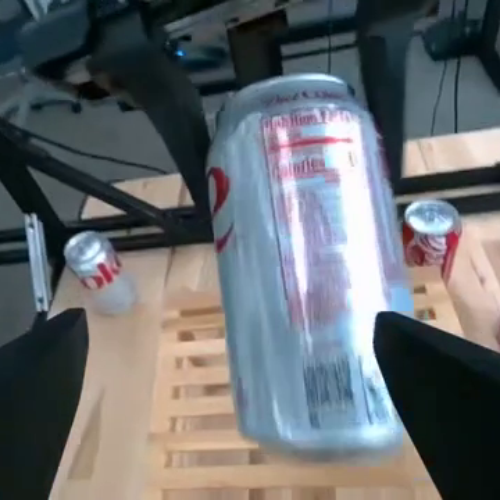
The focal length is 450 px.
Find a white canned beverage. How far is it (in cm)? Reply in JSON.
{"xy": [90, 256], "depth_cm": 58.8}
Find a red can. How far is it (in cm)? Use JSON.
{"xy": [431, 227], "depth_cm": 48.6}
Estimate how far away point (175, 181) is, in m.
0.841
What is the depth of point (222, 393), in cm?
37.2
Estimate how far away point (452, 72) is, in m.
2.303
